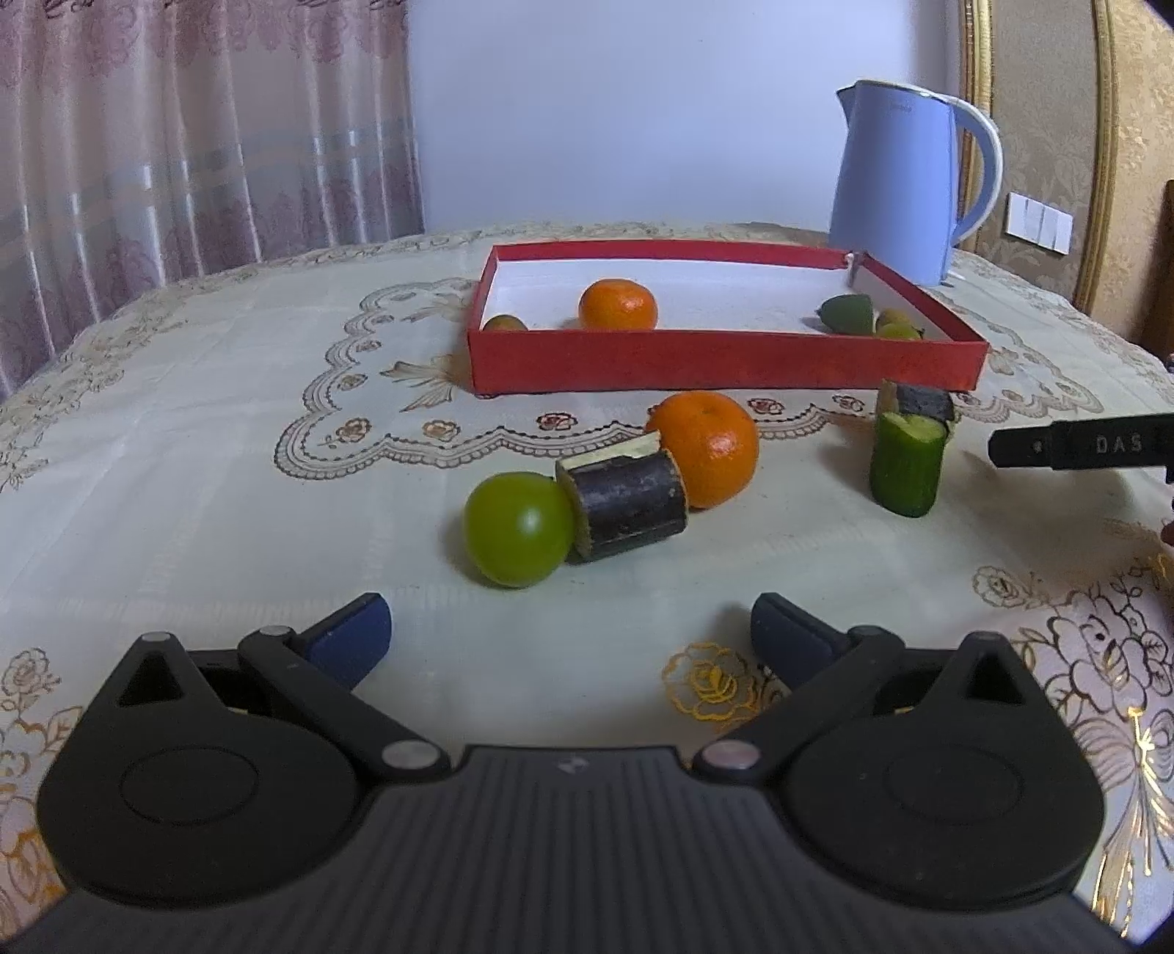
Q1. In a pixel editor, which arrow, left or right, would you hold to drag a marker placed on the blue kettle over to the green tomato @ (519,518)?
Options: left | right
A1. left

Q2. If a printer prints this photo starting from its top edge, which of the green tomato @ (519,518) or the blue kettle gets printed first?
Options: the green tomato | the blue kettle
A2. the blue kettle

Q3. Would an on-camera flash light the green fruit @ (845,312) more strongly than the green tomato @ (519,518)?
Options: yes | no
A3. no

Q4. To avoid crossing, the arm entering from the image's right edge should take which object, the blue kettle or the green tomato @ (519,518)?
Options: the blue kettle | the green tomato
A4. the blue kettle

